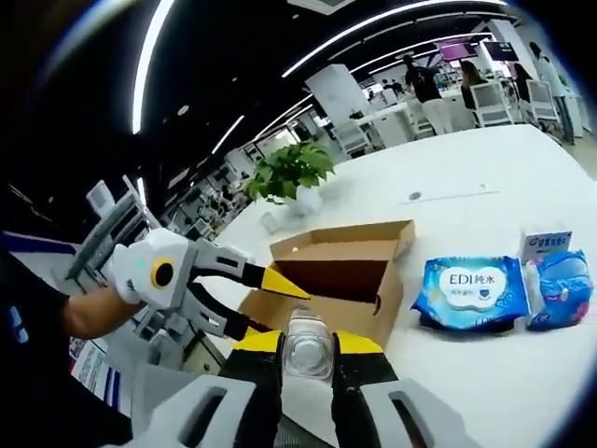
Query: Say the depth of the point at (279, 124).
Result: Somewhere near 5.336 m.
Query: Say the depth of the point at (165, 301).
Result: Somewhere near 0.145 m.
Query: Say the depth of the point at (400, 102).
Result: Somewhere near 3.777 m.
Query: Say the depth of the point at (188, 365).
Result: Somewhere near 1.612 m.
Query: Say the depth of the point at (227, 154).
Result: Somewhere near 5.612 m.
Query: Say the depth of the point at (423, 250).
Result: Somewhere near 0.351 m.
